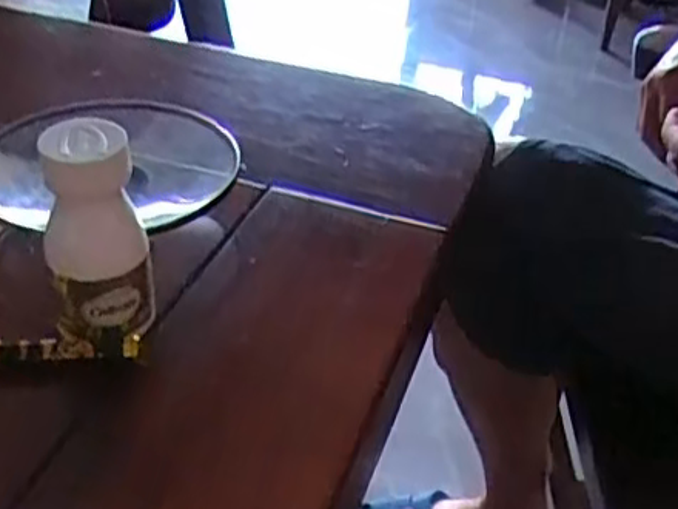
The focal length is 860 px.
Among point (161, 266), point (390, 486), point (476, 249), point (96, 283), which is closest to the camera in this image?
point (96, 283)

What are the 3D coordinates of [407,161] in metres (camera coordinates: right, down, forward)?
(0.051, -0.070, 0.644)

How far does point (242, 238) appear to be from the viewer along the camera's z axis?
23.67 inches

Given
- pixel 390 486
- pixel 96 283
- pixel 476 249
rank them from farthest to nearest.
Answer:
pixel 390 486 > pixel 476 249 > pixel 96 283

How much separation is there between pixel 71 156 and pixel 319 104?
0.335 m

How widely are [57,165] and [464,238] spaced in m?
0.373

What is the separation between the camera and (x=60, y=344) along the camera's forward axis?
42.8 cm

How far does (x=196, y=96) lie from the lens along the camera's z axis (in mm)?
713

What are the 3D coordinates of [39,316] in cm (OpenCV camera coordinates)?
(-18.0, 3.8, 52.1)

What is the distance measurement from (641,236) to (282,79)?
328mm

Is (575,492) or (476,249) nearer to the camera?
(476,249)

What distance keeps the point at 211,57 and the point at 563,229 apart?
329 millimetres

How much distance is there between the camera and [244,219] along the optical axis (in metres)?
0.592

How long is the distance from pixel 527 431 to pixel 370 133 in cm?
47.8

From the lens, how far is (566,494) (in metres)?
1.066

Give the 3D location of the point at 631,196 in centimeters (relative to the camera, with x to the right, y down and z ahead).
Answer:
(25.2, -5.0, 74.3)

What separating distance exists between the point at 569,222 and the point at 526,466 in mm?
434

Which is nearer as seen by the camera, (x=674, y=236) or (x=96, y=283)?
(x=96, y=283)

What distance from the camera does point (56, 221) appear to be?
411 mm

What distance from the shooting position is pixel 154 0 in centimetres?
115.4

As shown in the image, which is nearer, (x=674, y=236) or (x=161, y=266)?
(x=161, y=266)

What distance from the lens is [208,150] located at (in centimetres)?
58.3

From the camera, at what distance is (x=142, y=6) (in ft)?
3.900
